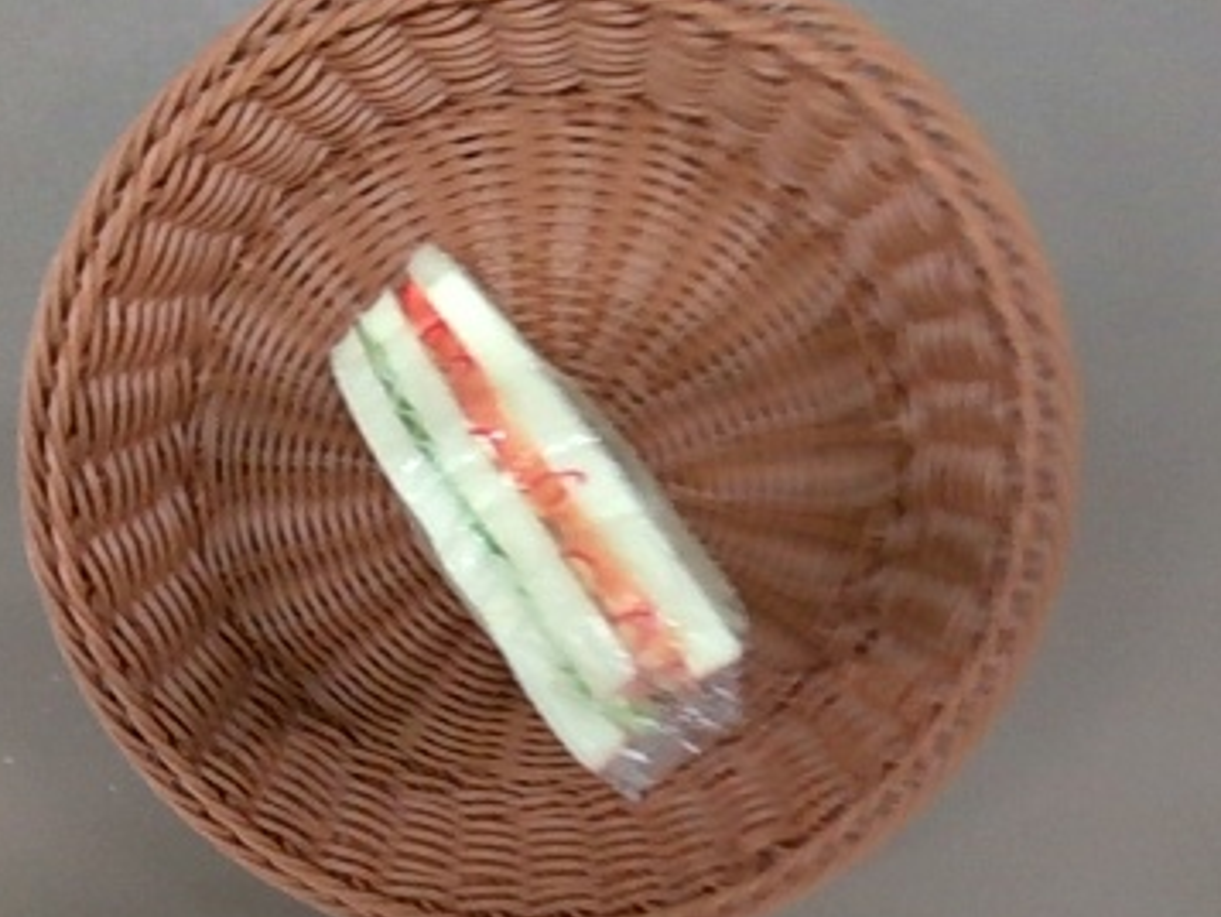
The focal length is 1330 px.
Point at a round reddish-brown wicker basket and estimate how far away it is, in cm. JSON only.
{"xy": [169, 319], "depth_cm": 37.6}
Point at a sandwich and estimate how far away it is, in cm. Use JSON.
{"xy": [538, 514], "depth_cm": 32.7}
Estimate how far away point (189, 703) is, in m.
0.404
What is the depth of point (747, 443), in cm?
40.2
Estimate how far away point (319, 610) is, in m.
0.421
